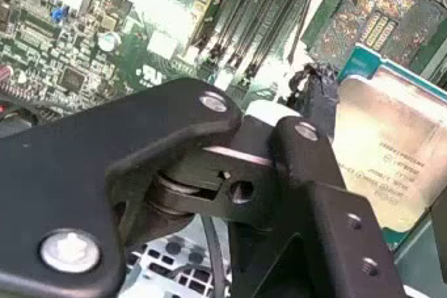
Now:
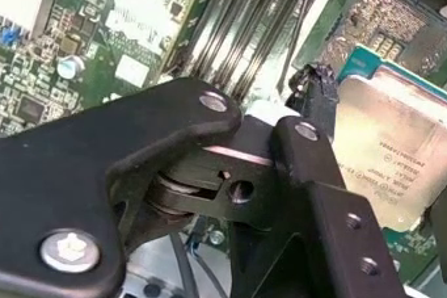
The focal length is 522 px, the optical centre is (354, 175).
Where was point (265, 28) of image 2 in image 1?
[278, 7]
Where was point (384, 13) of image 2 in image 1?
out of view
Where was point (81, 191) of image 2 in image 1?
on the gripper
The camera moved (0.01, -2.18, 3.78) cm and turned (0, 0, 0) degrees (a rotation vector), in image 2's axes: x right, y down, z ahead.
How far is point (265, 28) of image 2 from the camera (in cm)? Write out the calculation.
Match in image 1: (278, 7)
Lens distortion: small
Without the rotation = (278, 7) rotated by (0, 0, 0) degrees = (278, 7)
Parallax in y = 7 - 28 = -21 px
Pixels from centre = 7 - 175 = -168 px
Depth = (focal length * move down - pixels from centre * move ahead) / parallax = (522 * (-2.18) - (-168) * 3.78) / (-21) = (-1137.96 - (-635.04)) / (-21) = -502.92 / (-21) = 23.9 cm
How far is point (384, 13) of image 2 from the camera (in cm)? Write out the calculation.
Match in image 1: out of view, so can't triangulate
Estimated depth ~ 22.9 cm
